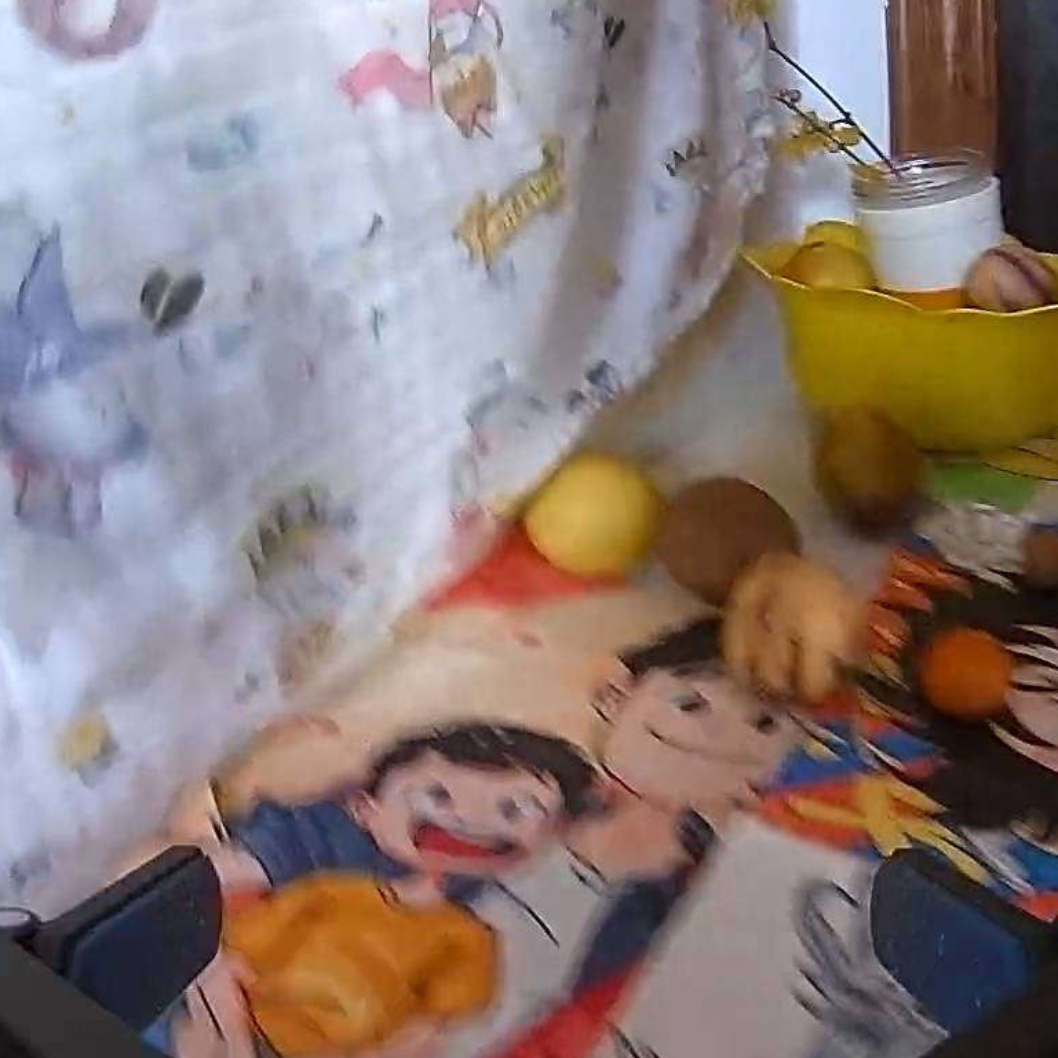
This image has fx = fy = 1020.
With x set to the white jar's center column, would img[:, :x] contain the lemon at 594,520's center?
Yes

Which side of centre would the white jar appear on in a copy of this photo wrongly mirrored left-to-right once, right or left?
Left

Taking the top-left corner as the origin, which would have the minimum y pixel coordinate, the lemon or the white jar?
The white jar

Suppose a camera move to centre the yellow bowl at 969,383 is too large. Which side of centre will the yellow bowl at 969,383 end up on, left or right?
Left

